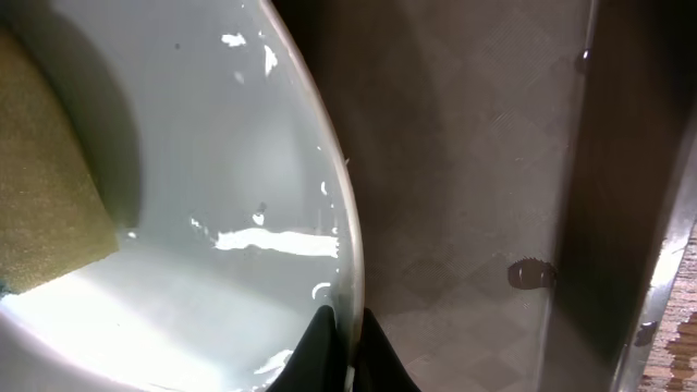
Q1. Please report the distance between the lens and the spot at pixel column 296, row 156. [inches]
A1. 3.4 in

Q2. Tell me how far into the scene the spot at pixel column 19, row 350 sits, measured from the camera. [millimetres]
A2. 124 mm

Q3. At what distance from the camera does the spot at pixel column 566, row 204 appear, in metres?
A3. 0.077 m

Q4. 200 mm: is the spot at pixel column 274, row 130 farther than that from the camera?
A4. no

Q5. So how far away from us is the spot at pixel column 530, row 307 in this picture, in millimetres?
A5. 90 mm

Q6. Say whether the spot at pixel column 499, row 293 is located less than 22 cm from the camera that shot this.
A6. yes

